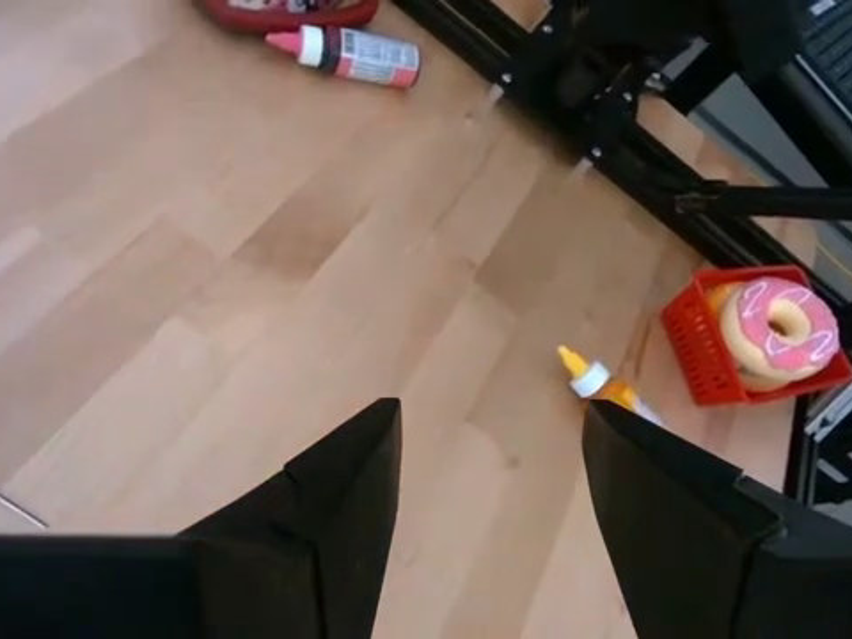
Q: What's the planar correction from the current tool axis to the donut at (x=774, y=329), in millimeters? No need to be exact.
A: 252 mm right and 100 mm down
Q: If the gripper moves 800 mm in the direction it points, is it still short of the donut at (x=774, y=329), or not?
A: No
